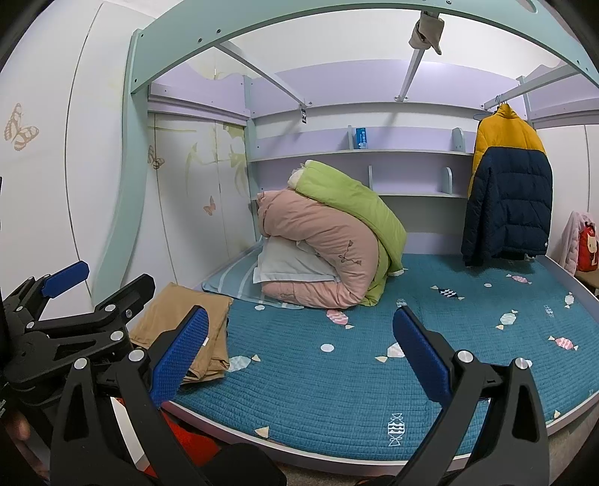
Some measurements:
Query: What is the range offset of the spot at (255,145) behind the spot at (475,316) in cm? Reply in plain English.
Result: 73.8 centimeters behind.
Query: is the spot at (281,314) closer than 170 centimeters to the camera
Result: yes
Query: I want to know how far the spot at (235,323) is from the camera. Report lengths in cm. Reply in plain English.
Result: I'd estimate 84.0 centimeters.
Query: Looking at this photo, what's the depth of the spot at (160,185) in cm? Reply in plain English.
Result: Roughly 78.5 centimeters from the viewpoint.
